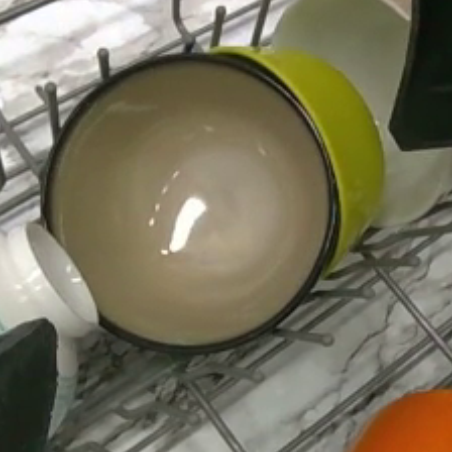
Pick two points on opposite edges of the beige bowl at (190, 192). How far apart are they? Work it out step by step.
True size ≈ 12.0 cm
Opposite edges: (122, 72), (265, 327)
Size in pixels = √((265 - 122)² + (327 - 72)²) = 292 px
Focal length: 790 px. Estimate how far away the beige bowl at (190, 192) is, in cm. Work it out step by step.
Distance = focal length × true size / size in pixels = 790 × 12.0 / 292 = 32.5 cm
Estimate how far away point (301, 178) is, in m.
0.33
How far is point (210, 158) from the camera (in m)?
0.35
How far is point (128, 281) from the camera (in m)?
0.34
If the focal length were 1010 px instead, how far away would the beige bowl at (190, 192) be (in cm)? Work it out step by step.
Distance = focal length × true size / size in pixels = 1010 × 12.0 / 292 = 41.5 cm
